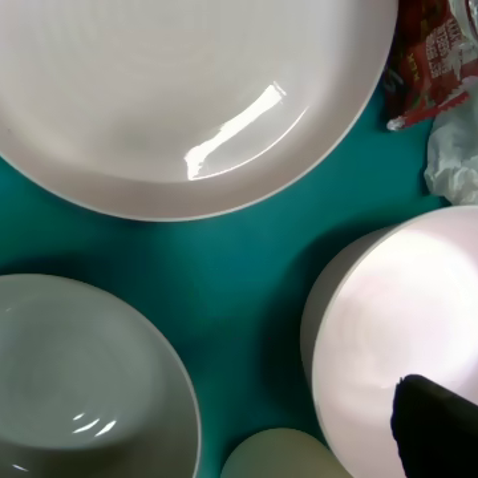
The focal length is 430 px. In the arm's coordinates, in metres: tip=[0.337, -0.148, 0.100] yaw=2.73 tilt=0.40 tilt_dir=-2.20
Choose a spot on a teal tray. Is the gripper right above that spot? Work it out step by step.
Teal tray: pixel (217, 274)
Where the gripper would land: (167, 300)
Offset right in the picture: about 0.022 m
Offset up in the picture: about 0.012 m
Picture right, in the arm's axes = (cos(yaw), sin(yaw)) = (cos(2.73), sin(2.73)) = (-0.916, 0.400)
Picture up, in the arm's axes = (-sin(yaw), cos(yaw)) = (-0.400, -0.916)
Move = offset right * picture right + offset up * picture up = 0.022 * (-0.916, 0.400) + 0.012 * (-0.400, -0.916) = (-0.025, -0.002) m
Target = tip + move = (0.337, -0.148) + (-0.025, -0.002) = (0.312, -0.150) m
Distance to move = sqrt((-0.025)^2 + (-0.002)^2) = 0.025 m
Lined up (within 0.02 m)? 0.025 >= 0.02, so no
